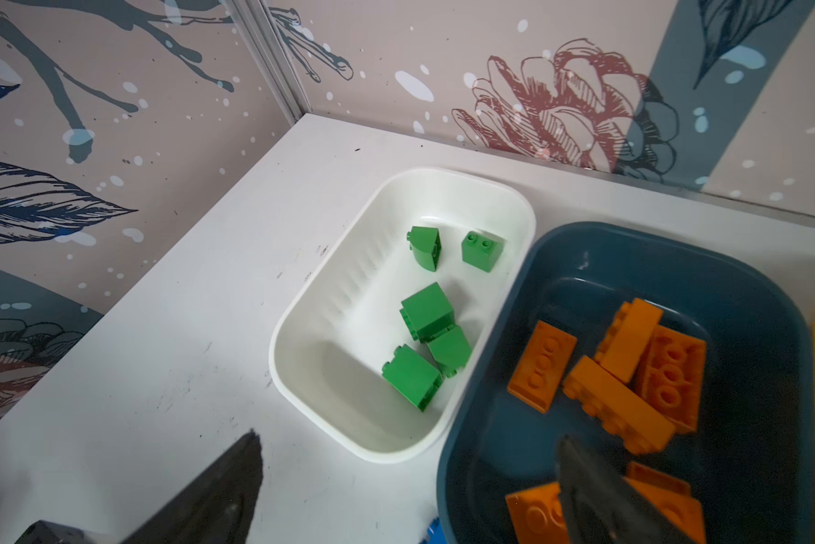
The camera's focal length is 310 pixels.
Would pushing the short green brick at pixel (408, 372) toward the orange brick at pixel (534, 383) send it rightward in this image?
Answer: yes
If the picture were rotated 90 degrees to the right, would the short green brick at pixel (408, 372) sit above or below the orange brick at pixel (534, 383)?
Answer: above
